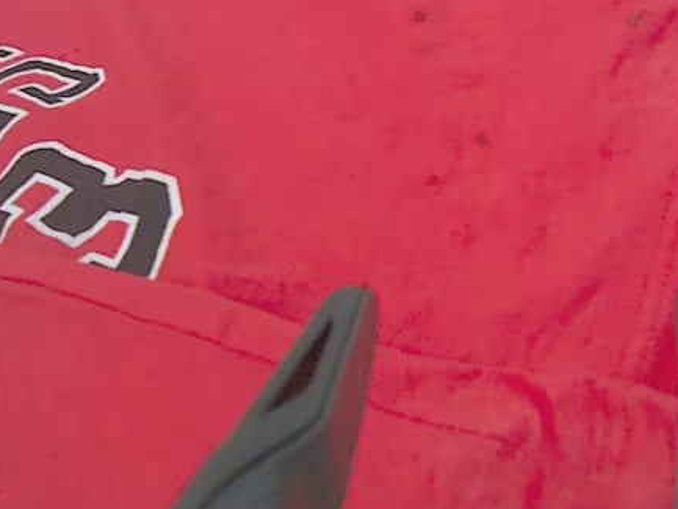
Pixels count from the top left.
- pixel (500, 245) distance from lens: 191 mm
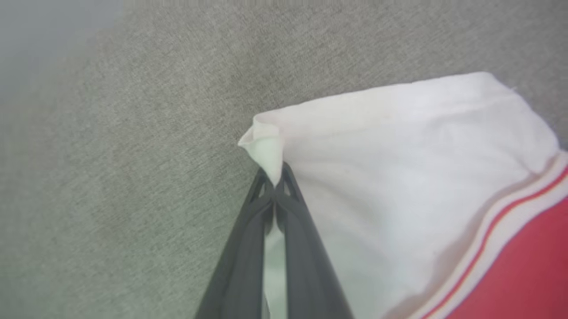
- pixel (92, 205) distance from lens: 115 mm
